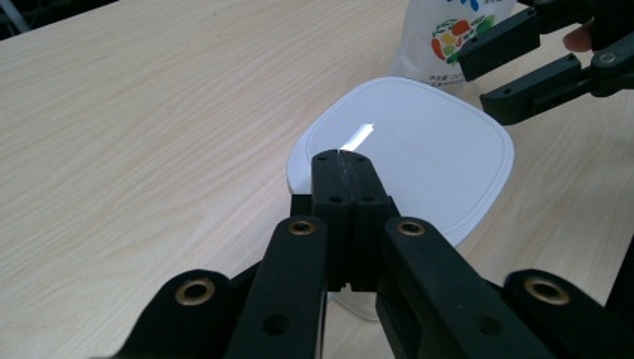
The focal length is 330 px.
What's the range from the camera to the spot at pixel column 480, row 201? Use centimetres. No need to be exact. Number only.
10

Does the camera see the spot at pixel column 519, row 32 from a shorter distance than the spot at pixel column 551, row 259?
Yes.

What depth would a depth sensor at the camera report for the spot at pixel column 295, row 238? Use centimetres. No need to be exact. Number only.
7

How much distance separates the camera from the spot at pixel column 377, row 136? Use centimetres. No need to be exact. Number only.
13

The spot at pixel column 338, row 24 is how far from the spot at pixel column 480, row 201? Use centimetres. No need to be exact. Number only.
36

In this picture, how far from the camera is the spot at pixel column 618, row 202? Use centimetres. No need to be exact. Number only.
25

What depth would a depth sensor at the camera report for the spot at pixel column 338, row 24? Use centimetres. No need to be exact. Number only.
40

